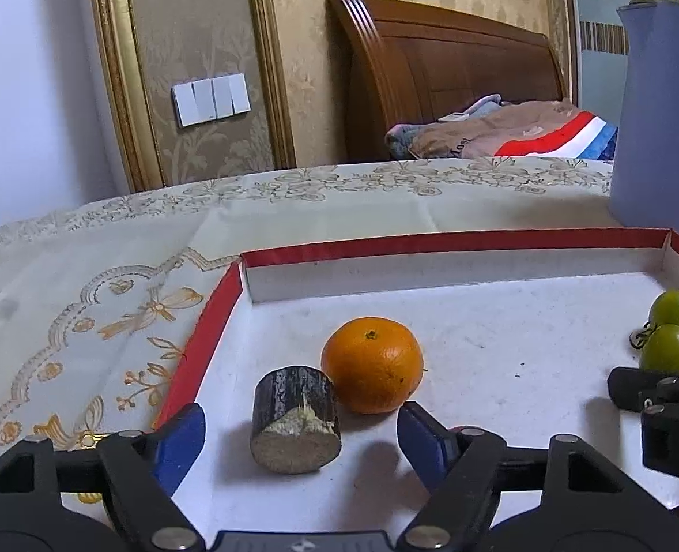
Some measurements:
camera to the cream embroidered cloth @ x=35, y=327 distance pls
26.3 cm
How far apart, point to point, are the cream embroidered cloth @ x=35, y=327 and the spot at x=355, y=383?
25.1 cm
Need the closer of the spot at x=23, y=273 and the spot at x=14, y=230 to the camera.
The spot at x=23, y=273
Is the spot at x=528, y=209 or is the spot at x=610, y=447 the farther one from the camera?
The spot at x=528, y=209
